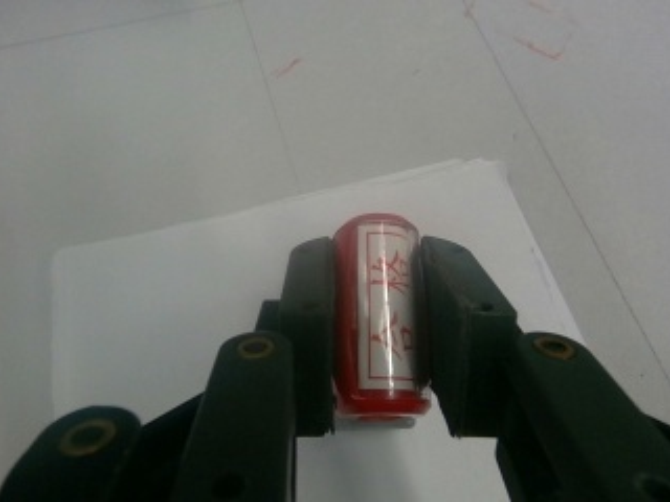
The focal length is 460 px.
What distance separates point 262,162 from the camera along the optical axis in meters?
0.163

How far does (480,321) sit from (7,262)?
0.489 ft

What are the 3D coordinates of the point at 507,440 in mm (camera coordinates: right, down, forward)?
(28, 31, 74)

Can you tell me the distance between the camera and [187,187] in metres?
0.158

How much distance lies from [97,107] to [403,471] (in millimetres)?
163

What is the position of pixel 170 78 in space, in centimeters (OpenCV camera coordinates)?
(-6.3, -6.6, 17.4)

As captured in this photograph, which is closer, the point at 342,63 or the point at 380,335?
the point at 380,335

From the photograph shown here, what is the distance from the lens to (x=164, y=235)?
150 mm

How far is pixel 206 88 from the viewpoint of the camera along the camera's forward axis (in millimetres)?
173

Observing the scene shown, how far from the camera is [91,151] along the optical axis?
162 millimetres

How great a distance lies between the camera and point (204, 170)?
161mm

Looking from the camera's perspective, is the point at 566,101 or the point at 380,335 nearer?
the point at 380,335

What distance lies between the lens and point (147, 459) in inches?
2.41

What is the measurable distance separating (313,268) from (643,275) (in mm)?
122

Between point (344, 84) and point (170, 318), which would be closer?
point (170, 318)

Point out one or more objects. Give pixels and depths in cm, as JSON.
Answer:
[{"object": "small red stamp", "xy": [375, 314], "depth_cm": 9.1}]

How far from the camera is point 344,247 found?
10.3 cm

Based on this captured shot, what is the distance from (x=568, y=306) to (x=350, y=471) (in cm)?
8.6
